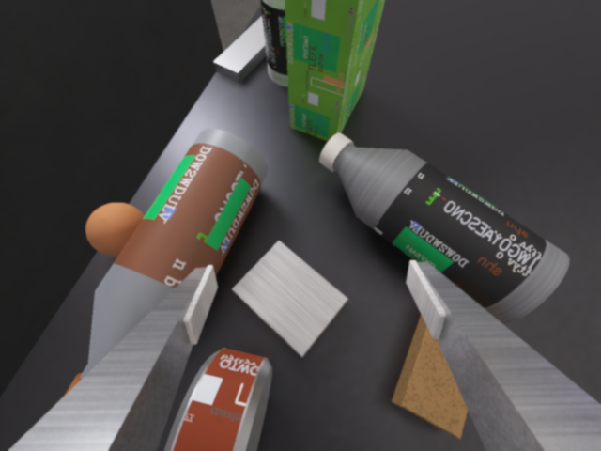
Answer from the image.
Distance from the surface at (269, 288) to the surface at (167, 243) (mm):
79
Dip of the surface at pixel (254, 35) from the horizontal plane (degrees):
0
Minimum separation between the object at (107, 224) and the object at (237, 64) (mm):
182
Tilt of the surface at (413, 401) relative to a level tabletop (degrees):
0
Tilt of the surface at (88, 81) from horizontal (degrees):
90
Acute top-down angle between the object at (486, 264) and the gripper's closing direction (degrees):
43
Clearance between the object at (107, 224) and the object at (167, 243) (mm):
7
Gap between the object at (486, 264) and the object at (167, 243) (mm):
44
